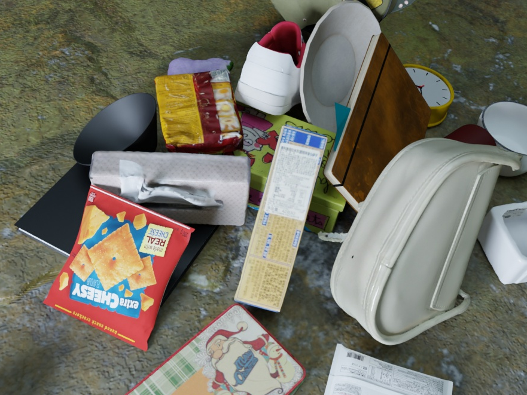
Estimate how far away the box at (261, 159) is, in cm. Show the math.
Opposite edges: (237, 105), (332, 231)
Actual size ≈ 21.0 cm
Apparent size = sqrt((332 - 237)^2 + (231 - 105)^2) = 158 px
Focal length ≈ 550 px
Distance from the camera = focal length * actual size / apparent size = 550 * 21.0 / 158 = 73.1 cm
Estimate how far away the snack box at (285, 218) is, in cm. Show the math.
Opposite edges: (304, 129), (255, 306)
Actual size ≈ 21.2 cm
Apparent size = sqrt((304 - 255)^2 + (306 - 129)^2) = 184 px
Distance from the camera = focal length * actual size / apparent size = 550 * 21.2 / 184 = 63.4 cm
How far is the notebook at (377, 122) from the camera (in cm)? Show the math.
Opposite edges: (382, 34), (356, 210)
Actual size ≈ 23.2 cm
Apparent size = sqrt((382 - 356)^2 + (210 - 34)^2) = 178 px
Distance from the camera = focal length * actual size / apparent size = 550 * 23.2 / 178 = 71.7 cm
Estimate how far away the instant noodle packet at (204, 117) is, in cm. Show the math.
Opposite edges: (158, 111), (237, 111)
Actual size ≈ 10.0 cm
Apparent size = 237 - 158 = 79 px
Distance from the camera = focal length * actual size / apparent size = 550 * 10.0 / 79 = 69.6 cm
